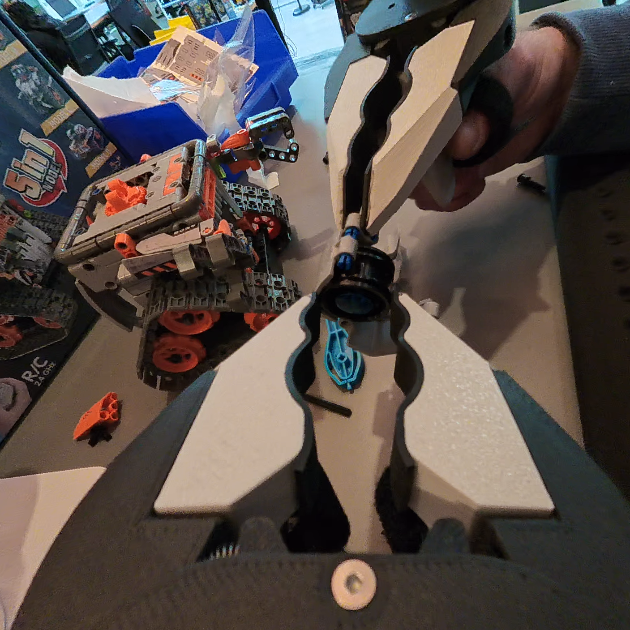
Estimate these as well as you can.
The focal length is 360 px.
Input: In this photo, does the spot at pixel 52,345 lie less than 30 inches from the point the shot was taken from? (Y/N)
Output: Y
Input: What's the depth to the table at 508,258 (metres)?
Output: 0.25 metres.
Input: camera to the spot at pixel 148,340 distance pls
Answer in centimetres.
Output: It's about 25 centimetres away.
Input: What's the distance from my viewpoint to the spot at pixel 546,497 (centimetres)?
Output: About 6 centimetres from the camera.
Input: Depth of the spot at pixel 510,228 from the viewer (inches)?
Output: The depth is 10 inches.
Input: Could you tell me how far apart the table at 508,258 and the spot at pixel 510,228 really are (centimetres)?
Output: 3 centimetres
